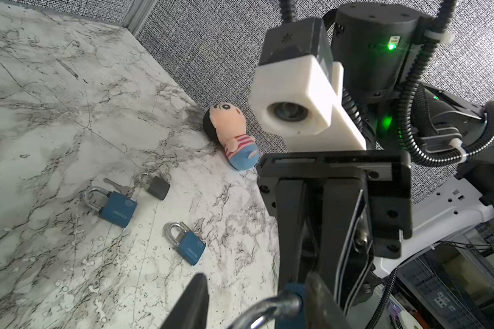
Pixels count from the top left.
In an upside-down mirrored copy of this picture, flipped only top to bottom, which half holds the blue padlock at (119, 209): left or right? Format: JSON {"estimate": "left"}
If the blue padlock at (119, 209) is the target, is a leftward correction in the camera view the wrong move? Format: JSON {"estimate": "no"}
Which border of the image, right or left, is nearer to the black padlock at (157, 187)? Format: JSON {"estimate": "left"}
